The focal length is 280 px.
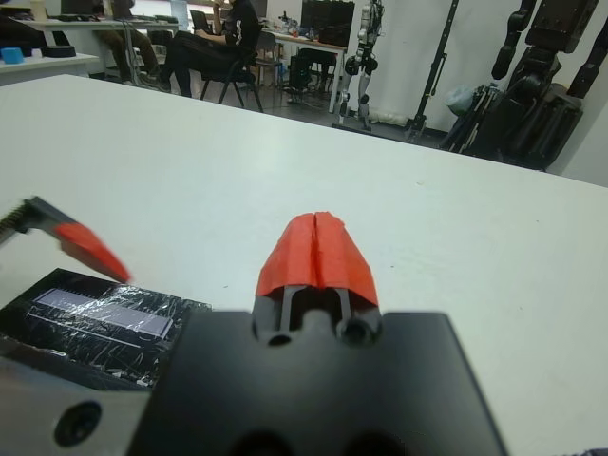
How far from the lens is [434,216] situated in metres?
0.360

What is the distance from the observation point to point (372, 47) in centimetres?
304.7

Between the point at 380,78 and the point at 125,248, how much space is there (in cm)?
361.0

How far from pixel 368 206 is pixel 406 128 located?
3.340 meters

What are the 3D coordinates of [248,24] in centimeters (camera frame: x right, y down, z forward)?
(-59.8, -205.6, 261.1)

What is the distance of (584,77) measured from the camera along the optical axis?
3.897 feet

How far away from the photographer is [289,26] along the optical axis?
12.456 ft

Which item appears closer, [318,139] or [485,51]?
[318,139]

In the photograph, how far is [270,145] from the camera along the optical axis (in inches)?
19.11

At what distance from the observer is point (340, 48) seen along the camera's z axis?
139.47 inches

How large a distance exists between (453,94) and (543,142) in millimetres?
1001

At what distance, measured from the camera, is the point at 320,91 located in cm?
413.7

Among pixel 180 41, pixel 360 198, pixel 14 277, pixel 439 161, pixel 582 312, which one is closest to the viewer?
pixel 14 277

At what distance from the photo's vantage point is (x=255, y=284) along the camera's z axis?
230mm

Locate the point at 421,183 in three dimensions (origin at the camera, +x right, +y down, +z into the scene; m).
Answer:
(0.167, -0.095, 0.436)

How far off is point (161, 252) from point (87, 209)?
0.353 feet

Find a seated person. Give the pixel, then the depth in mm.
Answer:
[214,43], 2700 mm

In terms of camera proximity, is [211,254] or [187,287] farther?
[211,254]
